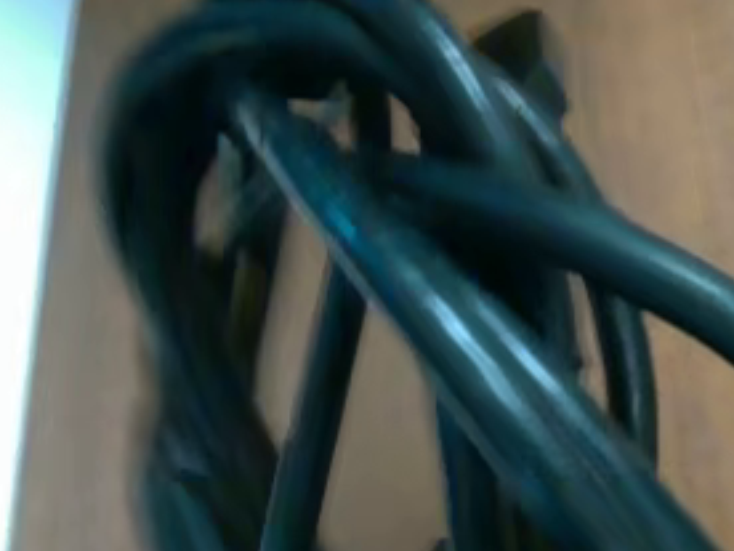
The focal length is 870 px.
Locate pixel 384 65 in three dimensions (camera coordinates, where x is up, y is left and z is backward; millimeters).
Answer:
(25, -2, -104)

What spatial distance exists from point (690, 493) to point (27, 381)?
44.1 cm

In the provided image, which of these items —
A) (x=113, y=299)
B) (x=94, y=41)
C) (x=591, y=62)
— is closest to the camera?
(x=591, y=62)

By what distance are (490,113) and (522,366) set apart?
3.1 cm

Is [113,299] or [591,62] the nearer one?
[591,62]

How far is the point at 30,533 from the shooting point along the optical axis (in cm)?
54.7

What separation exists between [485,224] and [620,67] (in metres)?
0.337

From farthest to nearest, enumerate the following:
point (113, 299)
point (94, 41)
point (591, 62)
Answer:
point (94, 41), point (113, 299), point (591, 62)

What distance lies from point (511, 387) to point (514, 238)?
17 millimetres

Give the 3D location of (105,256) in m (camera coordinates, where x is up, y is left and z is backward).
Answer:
(0.012, 0.164, -0.593)

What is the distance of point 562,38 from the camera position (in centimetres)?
42.3

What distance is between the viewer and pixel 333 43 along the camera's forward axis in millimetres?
107

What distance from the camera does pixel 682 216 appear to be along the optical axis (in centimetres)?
35.2

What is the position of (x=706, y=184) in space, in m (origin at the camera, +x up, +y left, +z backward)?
(0.039, -0.144, -0.350)

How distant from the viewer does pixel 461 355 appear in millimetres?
84

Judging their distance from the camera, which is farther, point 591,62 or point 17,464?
point 17,464

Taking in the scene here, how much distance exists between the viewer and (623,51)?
0.397 metres

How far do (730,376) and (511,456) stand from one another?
271 millimetres

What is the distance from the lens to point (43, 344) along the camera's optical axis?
1.977ft

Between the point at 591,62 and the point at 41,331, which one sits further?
the point at 41,331

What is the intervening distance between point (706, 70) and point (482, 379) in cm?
33.3

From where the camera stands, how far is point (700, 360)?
328 millimetres

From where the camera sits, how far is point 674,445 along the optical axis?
0.323 m
